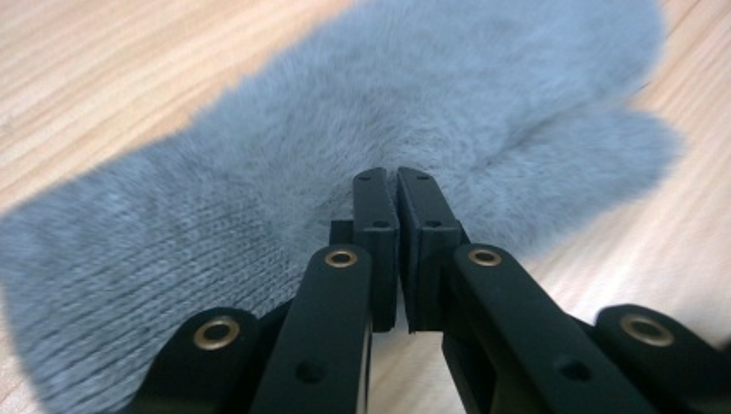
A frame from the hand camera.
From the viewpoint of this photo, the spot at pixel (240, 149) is 12.8 centimetres away.
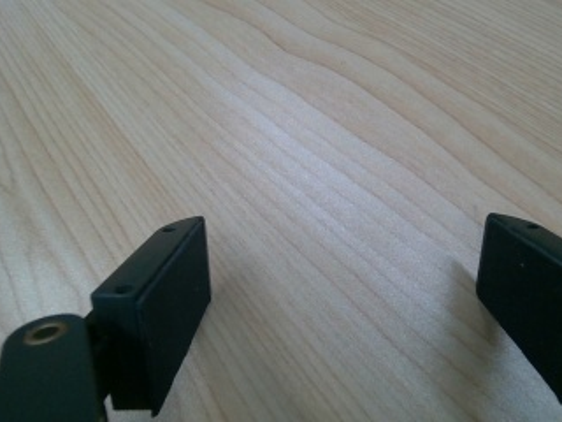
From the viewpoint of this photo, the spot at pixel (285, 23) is 16.2 centimetres away.
